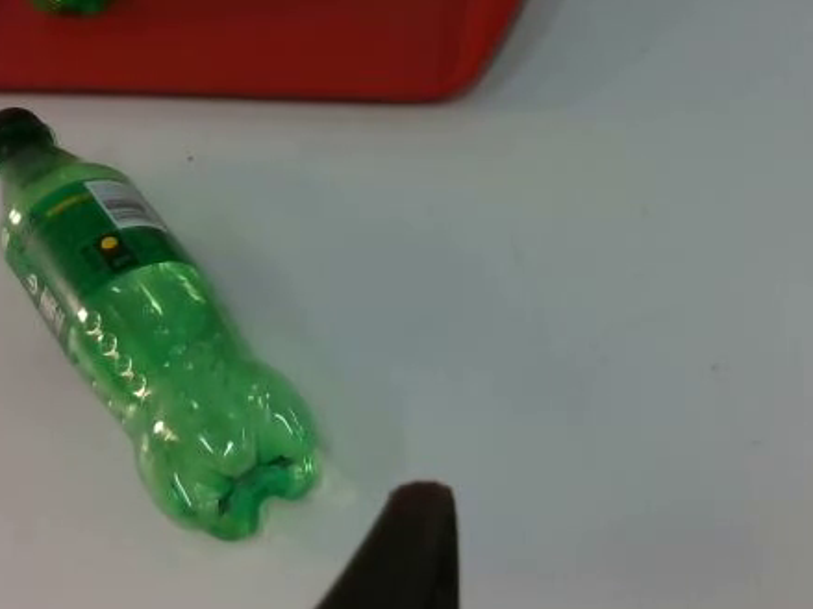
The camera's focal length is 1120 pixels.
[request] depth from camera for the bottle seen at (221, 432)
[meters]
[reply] Around 0.402 m.
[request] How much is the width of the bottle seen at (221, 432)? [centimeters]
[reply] 5.7 cm wide.
